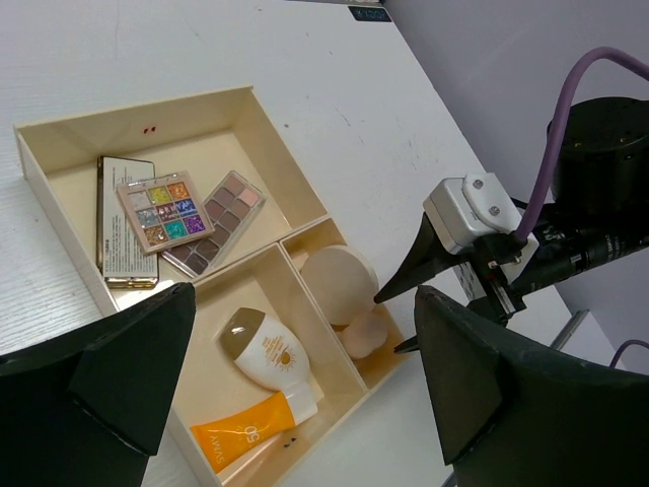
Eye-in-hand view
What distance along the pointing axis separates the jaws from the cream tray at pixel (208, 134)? Approximately 311 mm.
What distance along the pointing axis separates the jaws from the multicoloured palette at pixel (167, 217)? Approximately 181 mm.
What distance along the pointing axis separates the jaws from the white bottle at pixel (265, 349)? Approximately 81 mm.
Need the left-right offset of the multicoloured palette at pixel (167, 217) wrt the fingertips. Left: 139 mm.
